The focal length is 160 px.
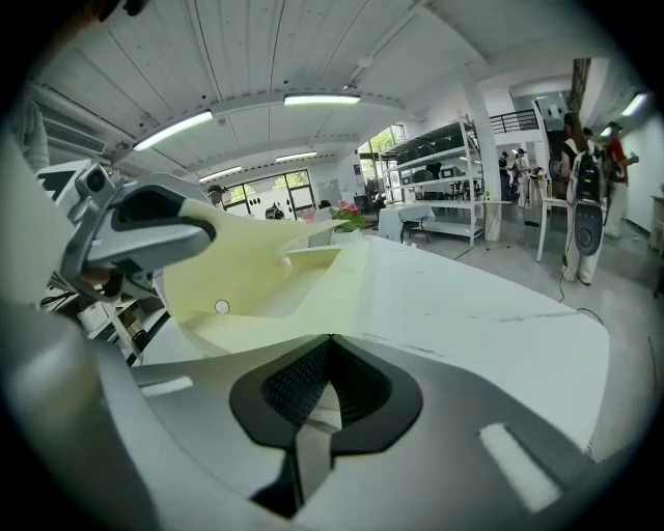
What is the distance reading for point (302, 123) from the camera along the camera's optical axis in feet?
9.290

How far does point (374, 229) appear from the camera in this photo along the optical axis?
433.8 cm

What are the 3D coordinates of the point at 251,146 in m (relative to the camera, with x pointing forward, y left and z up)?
(3.182, 2.044, 2.767)

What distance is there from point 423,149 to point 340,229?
295.3 cm

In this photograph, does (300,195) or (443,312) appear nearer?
(443,312)

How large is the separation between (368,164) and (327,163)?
61.51 inches

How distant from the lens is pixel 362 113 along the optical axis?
276.0cm

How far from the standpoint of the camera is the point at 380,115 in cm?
287.6

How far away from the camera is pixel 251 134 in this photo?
265.2cm

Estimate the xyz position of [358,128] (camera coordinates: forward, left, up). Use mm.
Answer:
(3506, -681, 3494)

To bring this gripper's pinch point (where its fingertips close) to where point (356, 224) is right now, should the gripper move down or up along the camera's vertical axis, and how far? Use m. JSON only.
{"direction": "up", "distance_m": 0.151}

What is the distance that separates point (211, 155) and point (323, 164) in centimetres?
347.7

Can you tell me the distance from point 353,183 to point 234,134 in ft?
13.301

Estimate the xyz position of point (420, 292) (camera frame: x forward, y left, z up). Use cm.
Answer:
(23.2, -14.2, -5.8)

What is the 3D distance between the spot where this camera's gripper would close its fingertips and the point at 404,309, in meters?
0.152

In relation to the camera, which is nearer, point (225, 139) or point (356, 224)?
point (356, 224)

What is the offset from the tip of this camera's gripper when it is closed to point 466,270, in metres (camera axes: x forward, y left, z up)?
(0.141, -0.263, 0.028)

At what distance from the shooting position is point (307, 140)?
3.616 m

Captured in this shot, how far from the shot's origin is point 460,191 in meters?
3.086

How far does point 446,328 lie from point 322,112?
12.752ft

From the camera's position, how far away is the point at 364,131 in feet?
12.243

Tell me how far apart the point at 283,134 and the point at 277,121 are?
632mm

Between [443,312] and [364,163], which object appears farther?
[364,163]

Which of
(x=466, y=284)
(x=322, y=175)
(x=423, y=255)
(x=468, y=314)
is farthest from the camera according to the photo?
(x=322, y=175)

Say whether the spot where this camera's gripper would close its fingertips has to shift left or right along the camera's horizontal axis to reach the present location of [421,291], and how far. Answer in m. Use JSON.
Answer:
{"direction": "right", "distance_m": 0.152}

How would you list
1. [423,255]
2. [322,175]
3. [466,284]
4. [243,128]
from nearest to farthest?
[466,284]
[423,255]
[243,128]
[322,175]

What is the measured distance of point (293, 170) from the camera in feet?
15.896
